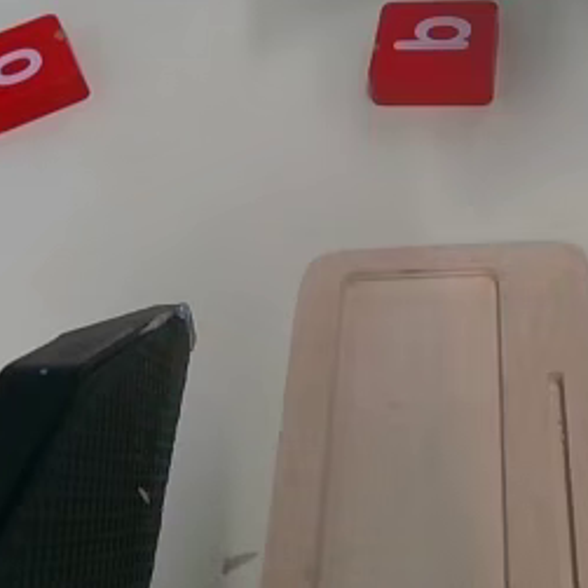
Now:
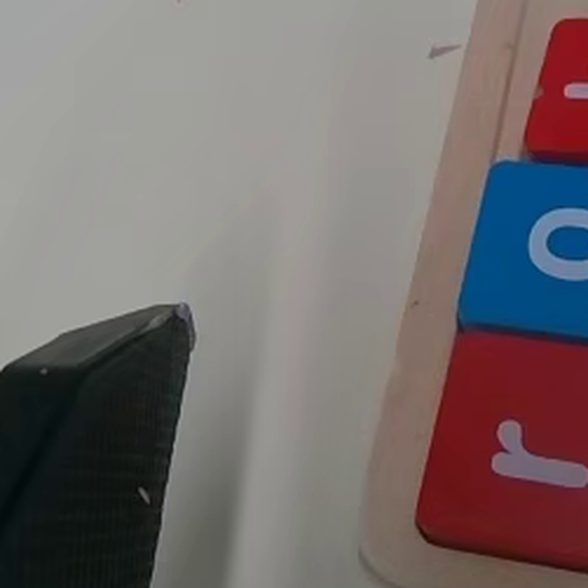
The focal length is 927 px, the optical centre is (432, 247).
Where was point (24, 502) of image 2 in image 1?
on the gripper
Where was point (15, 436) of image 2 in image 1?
on the gripper
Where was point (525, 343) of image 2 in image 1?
out of view
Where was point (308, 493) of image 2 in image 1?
out of view
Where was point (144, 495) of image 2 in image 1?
on the gripper
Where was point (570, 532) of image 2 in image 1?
out of view
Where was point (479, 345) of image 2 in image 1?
out of view
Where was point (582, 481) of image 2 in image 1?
out of view
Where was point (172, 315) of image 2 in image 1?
on the gripper
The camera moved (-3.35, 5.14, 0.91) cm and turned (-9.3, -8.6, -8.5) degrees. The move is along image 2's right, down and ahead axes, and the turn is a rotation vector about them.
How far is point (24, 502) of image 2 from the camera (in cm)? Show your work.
Same point in image 1: it moves with the camera, so can't triangulate
Depth by eye ≈ 6.5 cm
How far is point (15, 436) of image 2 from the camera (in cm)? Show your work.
Same point in image 1: it moves with the camera, so can't triangulate
Depth by eye ≈ 7.0 cm
